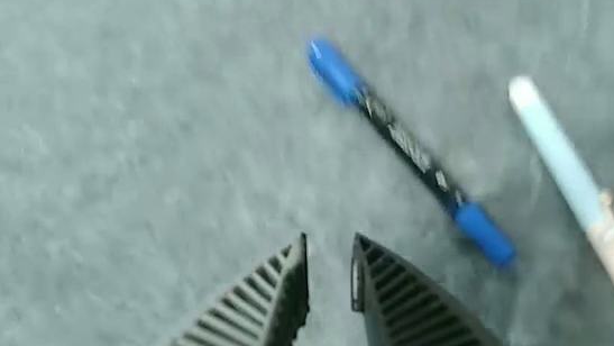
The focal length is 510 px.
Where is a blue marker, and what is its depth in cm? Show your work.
Location: (406, 151)
Edges: (309, 43), (510, 265)
Size in the image = √((510 − 309)² + (265 − 43)²) = 299 px
Real size ≈ 13.0 cm
Distance from the camera = focal length × real size / size in the image = 510 × 13.0 / 299 = 22.2 cm
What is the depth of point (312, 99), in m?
0.237
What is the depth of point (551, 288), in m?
0.187
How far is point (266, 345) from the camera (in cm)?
9.1
